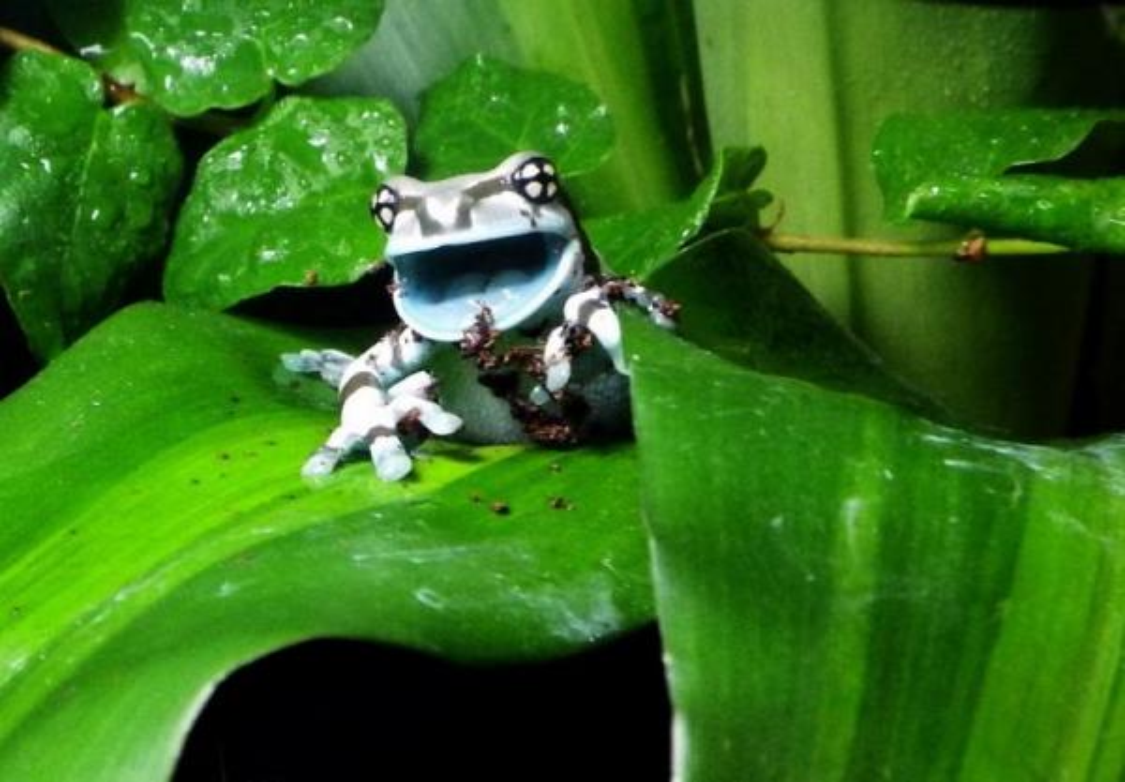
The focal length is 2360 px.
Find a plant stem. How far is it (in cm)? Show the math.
Pixel: (910, 250)
Endpoints: (764, 242), (1071, 250)
Span in the image = √((1071 − 764)² + (250 − 242)²) = 307 px
True span ≈ 3.9 cm
Depth = focal length × true span / span in the image = 2360 × 3.9 / 307 = 30.0 cm
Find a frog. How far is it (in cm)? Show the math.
Pixel: (484, 315)
Endpoints: (308, 477), (582, 233)
Span in the image = √((582 − 308)² + (477 − 233)²) = 367 px
True span ≈ 4.3 cm
Depth = focal length × true span / span in the image = 2360 × 4.3 / 367 = 27.7 cm
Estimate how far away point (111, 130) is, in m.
0.32
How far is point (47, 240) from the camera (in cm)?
31.5
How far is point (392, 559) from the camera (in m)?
0.24
